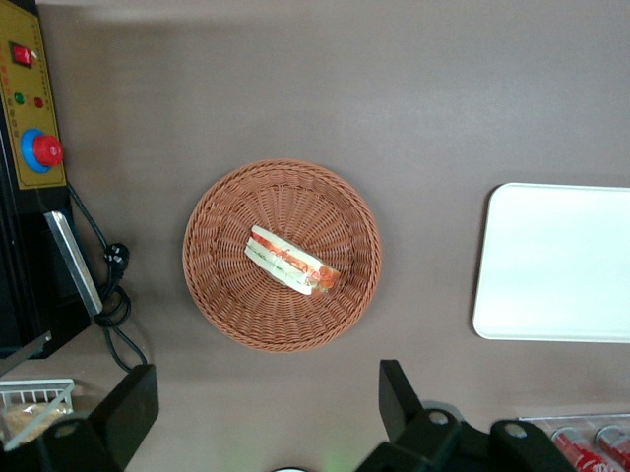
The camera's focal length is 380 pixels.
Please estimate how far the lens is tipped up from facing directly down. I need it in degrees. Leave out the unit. 11
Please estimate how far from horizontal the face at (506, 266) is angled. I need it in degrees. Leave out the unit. 0
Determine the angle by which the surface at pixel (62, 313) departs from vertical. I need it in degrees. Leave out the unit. 2
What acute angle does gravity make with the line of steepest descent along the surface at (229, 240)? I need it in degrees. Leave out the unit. 86
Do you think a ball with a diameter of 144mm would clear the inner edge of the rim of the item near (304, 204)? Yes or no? yes
